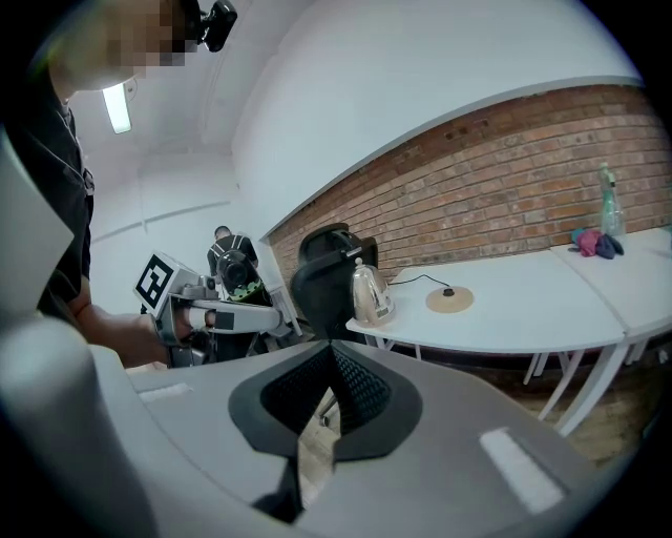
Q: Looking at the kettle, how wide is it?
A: 12.9 centimeters or so.
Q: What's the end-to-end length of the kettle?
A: My estimate is 19.8 centimeters.
